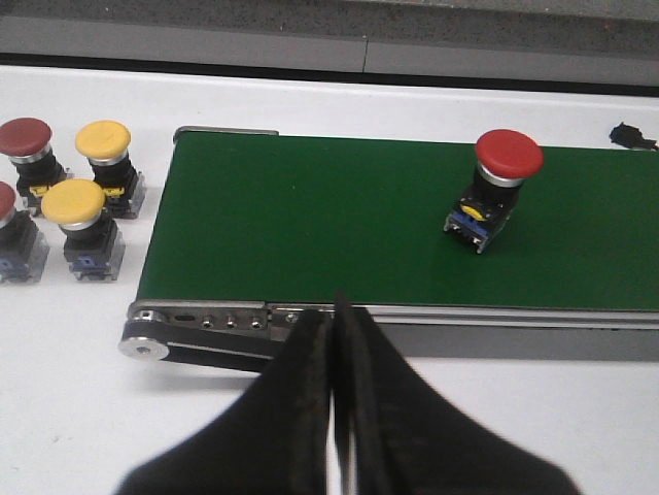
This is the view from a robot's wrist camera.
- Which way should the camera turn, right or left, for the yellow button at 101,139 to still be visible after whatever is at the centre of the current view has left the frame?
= left
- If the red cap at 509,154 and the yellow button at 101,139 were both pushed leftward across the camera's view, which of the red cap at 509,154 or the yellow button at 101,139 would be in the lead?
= the yellow button
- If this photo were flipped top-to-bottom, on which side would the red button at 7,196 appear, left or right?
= left
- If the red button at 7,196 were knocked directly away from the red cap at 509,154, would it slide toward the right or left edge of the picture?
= left
